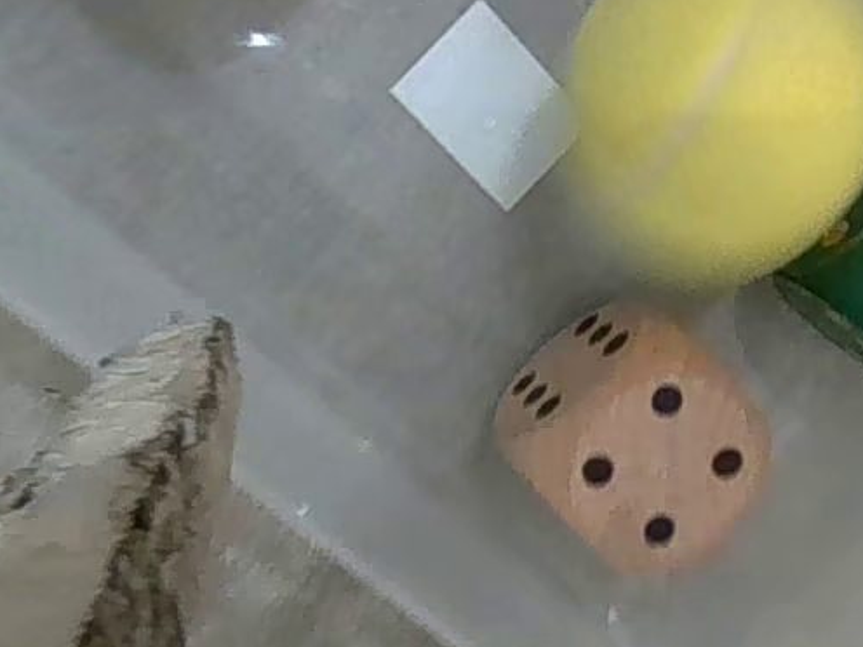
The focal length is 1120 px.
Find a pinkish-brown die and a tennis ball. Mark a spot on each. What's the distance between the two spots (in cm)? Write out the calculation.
Pinkish-brown die: pixel (630, 425), depth ≈ 25.5 cm
Tennis ball: pixel (731, 193), depth ≈ 24.2 cm
Gap in the image plane ≈ 5.4 cm
Depth gap = 25.5 − 24.2 = 1.3 cm
Straight-line distance = √(gap in the image plane² + depth gap²) = √(5.4² + 1.3²) = 5.6 cm
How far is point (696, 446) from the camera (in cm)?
26.1
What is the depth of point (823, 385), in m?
0.325
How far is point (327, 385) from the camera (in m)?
0.288
